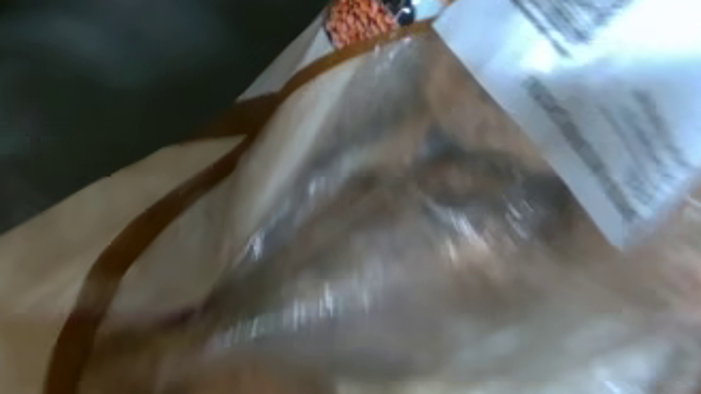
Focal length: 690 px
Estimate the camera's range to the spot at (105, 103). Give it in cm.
about 15.7 cm
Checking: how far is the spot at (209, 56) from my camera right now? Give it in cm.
about 15.0 cm
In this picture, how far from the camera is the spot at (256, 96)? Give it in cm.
about 15.0 cm
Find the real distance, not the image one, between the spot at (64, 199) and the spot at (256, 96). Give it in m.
about 0.054 m
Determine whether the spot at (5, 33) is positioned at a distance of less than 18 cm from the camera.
yep
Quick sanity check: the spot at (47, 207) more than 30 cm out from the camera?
nope
